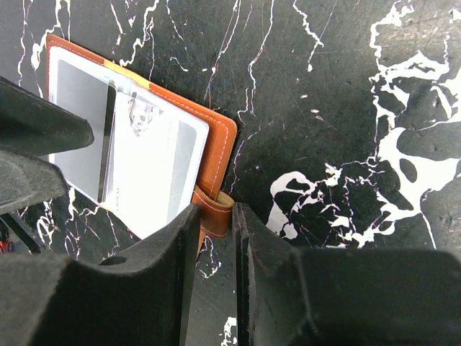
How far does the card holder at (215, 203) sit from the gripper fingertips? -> Close to 0.1 inches.
